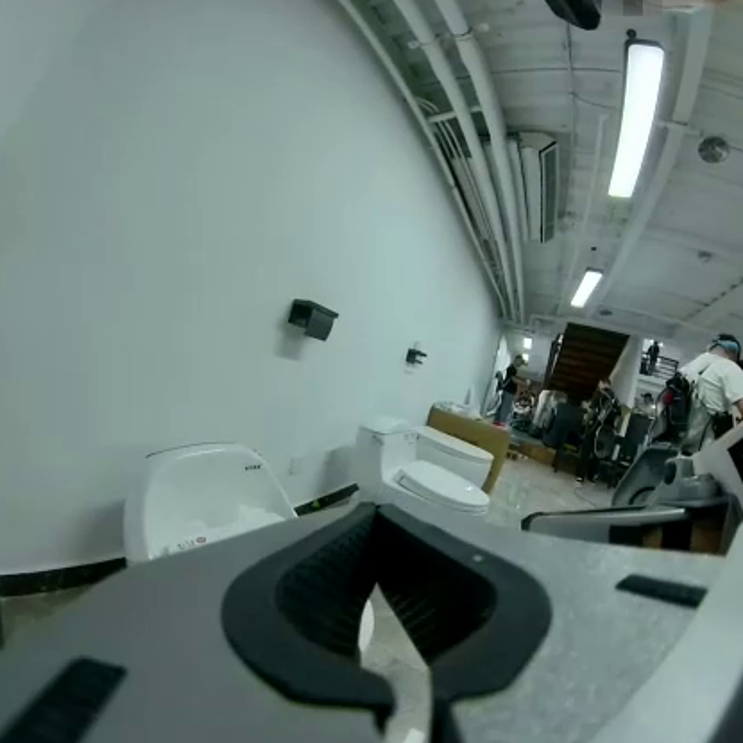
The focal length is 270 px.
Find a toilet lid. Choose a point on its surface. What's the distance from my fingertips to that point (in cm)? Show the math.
Where the fingertips would meet: pixel (394, 501), depth ≈ 11.0 cm
Toilet lid: pixel (423, 480), depth ≈ 119.2 cm
Forward = object depth − fingertip depth = 119.2 − 11.0 = 108.2 cm
Right of the fingertips ≈ 21.0 cm
Down from the fingertips ≈ 42.6 cm
Straight-line distance = √(forward² + right² + down²) = √(108.2² + 21.0² + 42.6²) = 118.2 cm
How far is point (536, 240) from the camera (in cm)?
242.6
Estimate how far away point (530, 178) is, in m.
1.652
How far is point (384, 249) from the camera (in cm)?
142.9
